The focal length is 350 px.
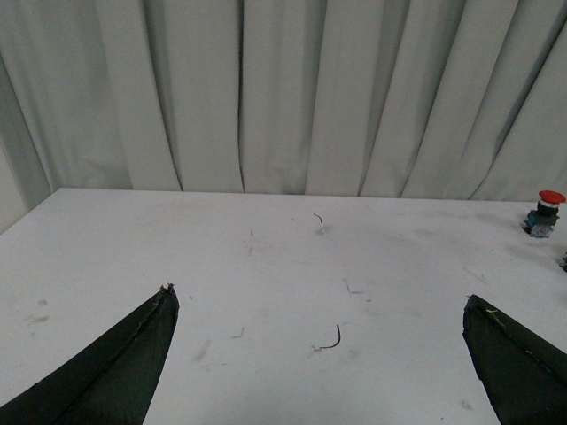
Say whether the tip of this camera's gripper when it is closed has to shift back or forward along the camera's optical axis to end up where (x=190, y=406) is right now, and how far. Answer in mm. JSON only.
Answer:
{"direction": "forward", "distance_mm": 228}

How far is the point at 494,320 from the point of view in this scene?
87mm

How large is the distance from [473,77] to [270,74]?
1.037 feet

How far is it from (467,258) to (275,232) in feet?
0.999

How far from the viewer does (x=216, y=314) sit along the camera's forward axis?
0.430 meters

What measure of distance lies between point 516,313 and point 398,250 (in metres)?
0.177

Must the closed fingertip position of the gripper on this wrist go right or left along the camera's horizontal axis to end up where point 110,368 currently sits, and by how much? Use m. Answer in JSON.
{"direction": "left", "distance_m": 0.043}

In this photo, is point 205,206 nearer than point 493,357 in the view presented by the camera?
No

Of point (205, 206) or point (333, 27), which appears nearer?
point (333, 27)

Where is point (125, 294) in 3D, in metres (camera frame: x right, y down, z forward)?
(-0.206, 0.100, 0.456)

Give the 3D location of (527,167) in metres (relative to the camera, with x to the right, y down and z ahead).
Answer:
(0.456, -0.093, 0.656)

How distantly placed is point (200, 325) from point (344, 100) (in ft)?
1.323

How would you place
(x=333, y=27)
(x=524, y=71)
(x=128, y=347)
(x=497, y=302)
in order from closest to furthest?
(x=128, y=347) → (x=497, y=302) → (x=333, y=27) → (x=524, y=71)

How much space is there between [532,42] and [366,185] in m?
0.337

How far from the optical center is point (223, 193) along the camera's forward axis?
70.2cm

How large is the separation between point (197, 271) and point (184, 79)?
30.7 centimetres

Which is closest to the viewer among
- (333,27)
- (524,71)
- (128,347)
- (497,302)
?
(128,347)

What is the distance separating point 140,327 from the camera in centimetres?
8.0

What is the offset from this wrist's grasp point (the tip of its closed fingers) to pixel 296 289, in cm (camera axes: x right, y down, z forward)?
(0.8, 7.6, 37.3)

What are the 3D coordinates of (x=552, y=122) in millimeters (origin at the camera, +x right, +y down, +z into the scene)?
(460, -163, 600)

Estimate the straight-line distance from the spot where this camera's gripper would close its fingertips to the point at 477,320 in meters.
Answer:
0.044

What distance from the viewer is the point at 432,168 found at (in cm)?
65.6

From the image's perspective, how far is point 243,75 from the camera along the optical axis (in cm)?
56.0

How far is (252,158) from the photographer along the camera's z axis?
2.131ft

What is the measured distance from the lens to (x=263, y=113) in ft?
1.958

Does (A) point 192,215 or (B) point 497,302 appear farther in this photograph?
(A) point 192,215

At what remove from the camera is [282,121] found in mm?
607
